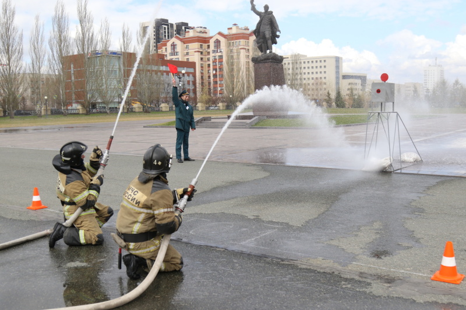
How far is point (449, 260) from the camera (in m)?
3.93
